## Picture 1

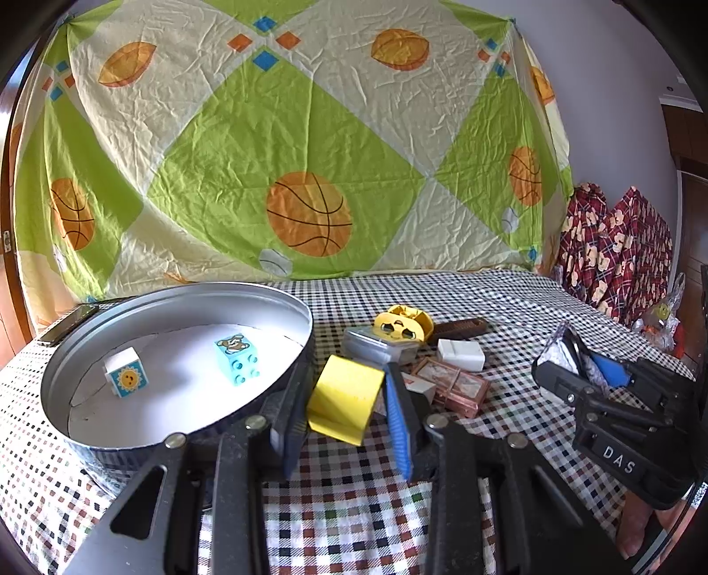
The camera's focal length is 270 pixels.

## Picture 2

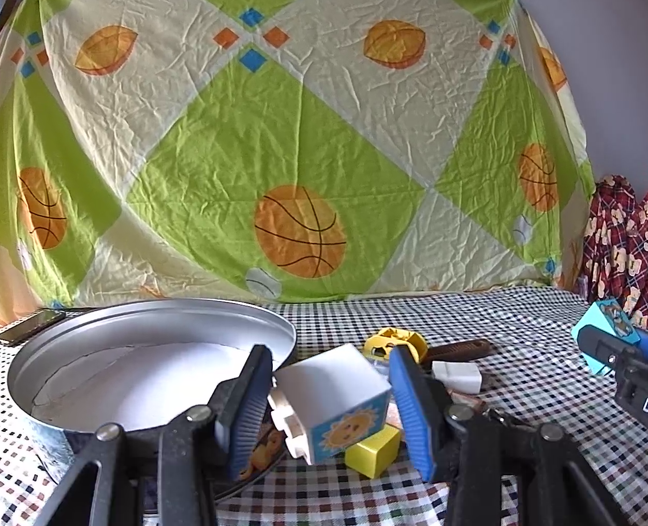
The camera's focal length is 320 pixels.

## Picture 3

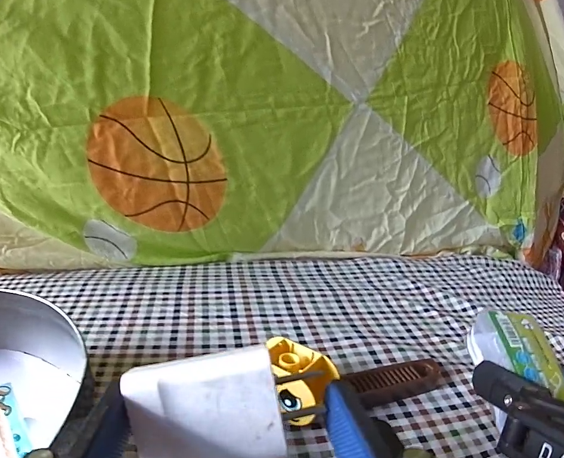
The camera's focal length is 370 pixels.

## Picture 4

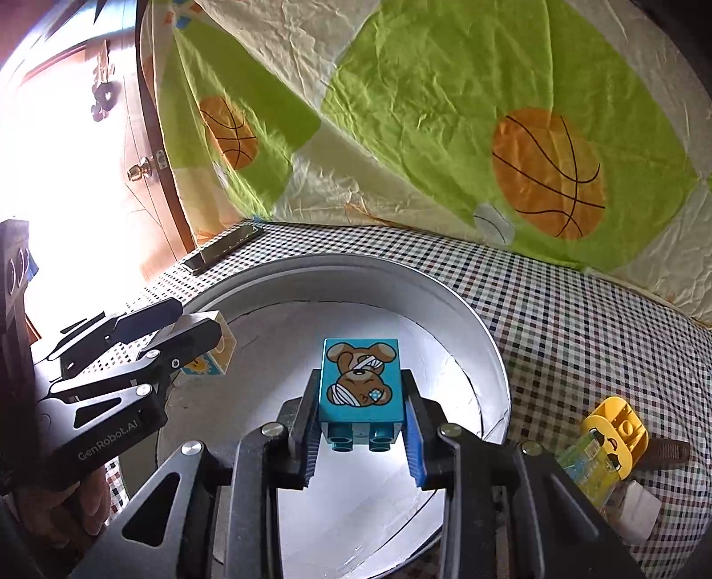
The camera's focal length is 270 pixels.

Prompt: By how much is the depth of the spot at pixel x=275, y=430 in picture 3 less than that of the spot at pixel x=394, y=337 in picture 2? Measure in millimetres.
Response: 233mm.

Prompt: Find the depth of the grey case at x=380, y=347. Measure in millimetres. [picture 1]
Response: 225mm.

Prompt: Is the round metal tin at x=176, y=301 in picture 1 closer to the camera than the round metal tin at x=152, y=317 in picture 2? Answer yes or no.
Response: Yes.

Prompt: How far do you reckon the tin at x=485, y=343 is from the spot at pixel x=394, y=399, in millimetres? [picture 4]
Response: 98mm.

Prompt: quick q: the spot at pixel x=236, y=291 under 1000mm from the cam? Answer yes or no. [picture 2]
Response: Yes.

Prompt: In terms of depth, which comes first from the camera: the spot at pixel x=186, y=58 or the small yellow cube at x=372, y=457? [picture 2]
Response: The small yellow cube at x=372, y=457.

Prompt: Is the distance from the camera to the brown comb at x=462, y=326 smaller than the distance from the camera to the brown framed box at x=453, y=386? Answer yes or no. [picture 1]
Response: No.

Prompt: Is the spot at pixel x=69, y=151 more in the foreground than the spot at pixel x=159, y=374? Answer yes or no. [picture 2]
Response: No.

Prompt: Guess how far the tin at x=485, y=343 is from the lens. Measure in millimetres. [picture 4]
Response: 164mm.

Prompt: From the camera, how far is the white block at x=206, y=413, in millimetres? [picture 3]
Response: 93mm.

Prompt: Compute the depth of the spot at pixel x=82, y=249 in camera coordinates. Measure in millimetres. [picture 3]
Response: 406mm.

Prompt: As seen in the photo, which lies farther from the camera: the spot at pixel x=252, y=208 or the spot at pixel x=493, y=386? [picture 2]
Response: The spot at pixel x=252, y=208.

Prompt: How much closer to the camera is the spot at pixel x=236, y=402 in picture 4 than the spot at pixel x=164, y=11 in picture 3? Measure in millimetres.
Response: 128mm.

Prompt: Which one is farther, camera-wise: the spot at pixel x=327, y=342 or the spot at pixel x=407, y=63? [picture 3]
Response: The spot at pixel x=407, y=63.

